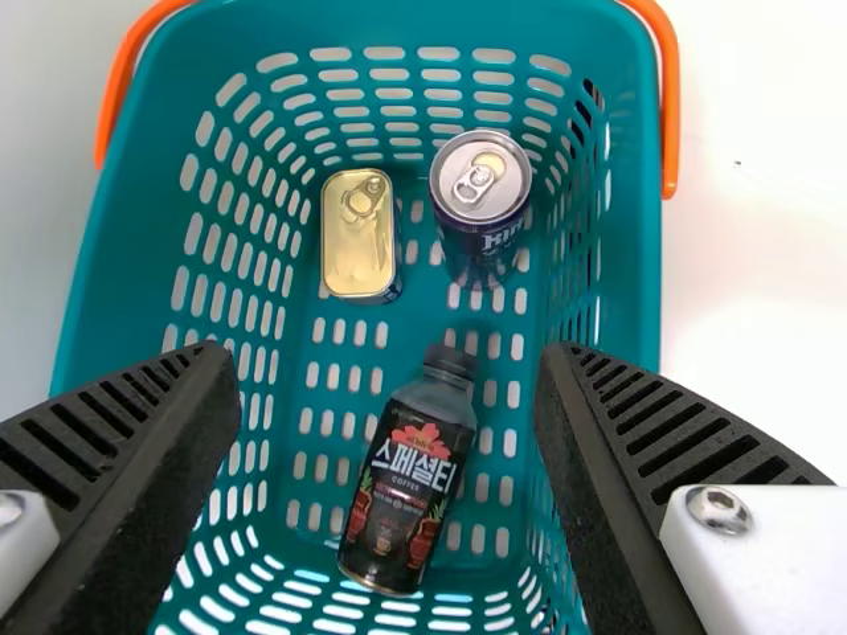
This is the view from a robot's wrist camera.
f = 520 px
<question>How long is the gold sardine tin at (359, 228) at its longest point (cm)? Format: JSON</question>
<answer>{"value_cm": 10.2}</answer>
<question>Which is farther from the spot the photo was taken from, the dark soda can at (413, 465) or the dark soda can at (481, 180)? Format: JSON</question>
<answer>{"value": "dark soda can at (413, 465)"}</answer>
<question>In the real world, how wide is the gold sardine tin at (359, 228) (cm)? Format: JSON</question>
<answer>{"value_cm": 5.6}</answer>
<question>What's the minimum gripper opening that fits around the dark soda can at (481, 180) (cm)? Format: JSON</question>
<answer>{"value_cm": 5.0}</answer>
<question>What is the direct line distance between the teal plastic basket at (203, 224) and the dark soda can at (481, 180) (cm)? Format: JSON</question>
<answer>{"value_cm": 16.9}</answer>
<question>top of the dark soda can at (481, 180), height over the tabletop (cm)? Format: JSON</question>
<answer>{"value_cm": 2.5}</answer>
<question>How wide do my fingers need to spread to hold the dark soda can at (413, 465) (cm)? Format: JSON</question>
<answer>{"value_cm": 6.3}</answer>
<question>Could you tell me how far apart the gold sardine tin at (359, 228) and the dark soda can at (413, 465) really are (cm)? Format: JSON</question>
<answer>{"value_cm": 17.6}</answer>
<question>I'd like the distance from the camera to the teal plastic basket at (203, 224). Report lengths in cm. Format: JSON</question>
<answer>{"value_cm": 31.1}</answer>
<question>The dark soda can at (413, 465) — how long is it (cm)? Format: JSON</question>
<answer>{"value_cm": 16.0}</answer>
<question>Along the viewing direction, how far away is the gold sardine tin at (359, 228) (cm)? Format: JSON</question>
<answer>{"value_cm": 38.9}</answer>
